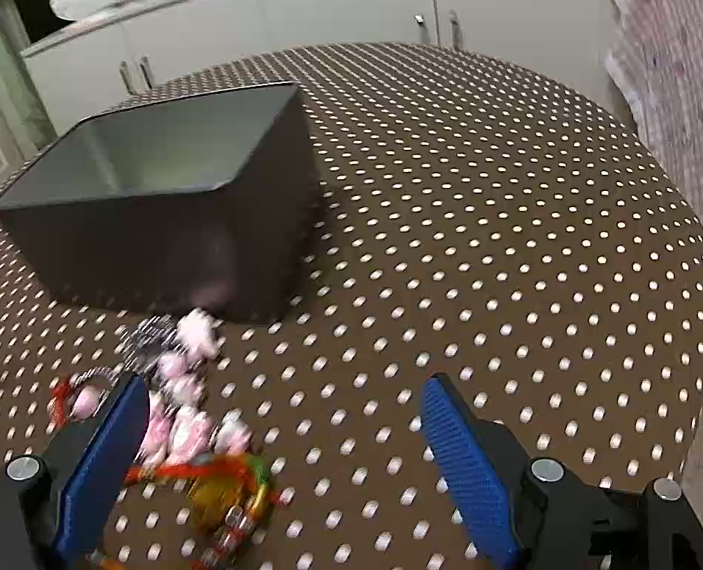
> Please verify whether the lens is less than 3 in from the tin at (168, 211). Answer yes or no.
No
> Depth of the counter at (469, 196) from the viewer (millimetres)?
225
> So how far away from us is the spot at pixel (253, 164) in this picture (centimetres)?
15.1
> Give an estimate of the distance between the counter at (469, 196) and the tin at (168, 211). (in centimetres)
14.8
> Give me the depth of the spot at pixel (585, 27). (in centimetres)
76.5
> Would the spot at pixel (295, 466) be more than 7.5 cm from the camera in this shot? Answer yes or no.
Yes
